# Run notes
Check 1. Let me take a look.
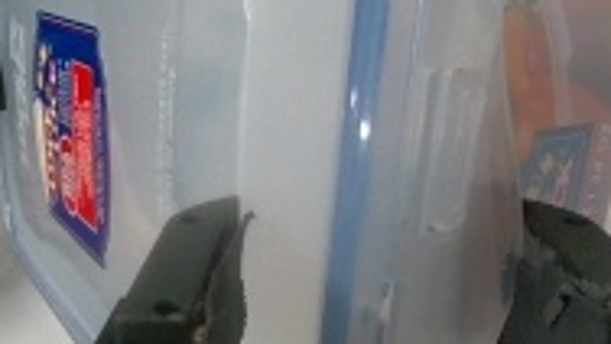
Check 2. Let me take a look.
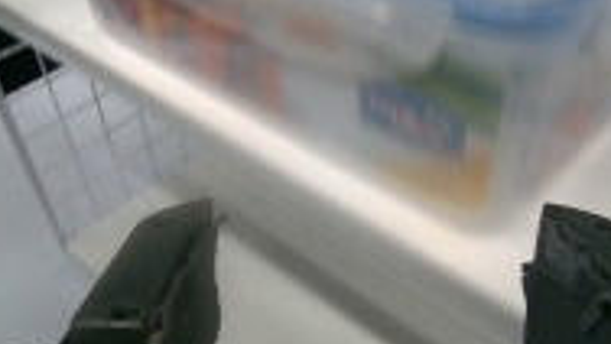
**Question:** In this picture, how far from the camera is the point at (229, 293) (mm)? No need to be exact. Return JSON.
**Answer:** {"estimate_mm": 408}

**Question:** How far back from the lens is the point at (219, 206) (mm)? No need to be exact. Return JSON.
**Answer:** {"estimate_mm": 466}

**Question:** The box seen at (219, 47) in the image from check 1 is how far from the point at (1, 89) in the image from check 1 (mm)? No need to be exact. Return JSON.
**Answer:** {"estimate_mm": 118}

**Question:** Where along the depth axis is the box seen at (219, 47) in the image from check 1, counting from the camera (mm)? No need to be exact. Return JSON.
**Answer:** {"estimate_mm": 125}

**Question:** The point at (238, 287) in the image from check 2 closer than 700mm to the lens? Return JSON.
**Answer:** {"estimate": true}

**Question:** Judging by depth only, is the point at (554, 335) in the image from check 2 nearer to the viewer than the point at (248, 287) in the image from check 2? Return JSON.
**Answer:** {"estimate": true}

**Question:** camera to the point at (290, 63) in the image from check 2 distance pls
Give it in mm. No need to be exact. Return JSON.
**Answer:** {"estimate_mm": 214}

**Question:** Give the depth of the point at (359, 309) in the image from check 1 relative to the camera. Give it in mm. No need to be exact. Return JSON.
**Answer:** {"estimate_mm": 90}

